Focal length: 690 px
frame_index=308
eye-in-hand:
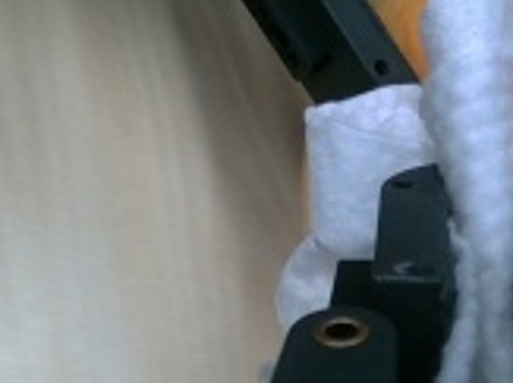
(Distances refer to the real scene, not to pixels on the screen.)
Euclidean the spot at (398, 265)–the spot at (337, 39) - 4.1cm
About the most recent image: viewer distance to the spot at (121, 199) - 20.4cm
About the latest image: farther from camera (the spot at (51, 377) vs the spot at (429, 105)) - the spot at (51, 377)
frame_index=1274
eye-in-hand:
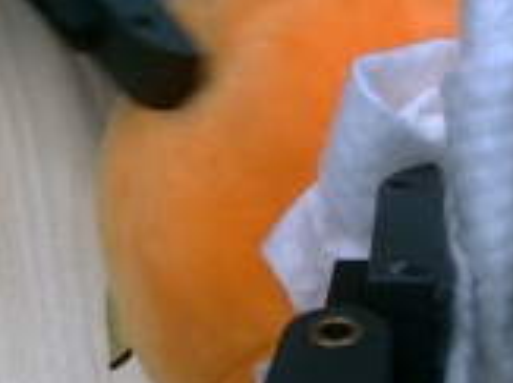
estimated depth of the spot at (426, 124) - 9.3cm
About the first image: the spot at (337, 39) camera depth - 10.2cm
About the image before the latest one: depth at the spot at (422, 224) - 8.3cm
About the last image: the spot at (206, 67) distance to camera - 11.2cm
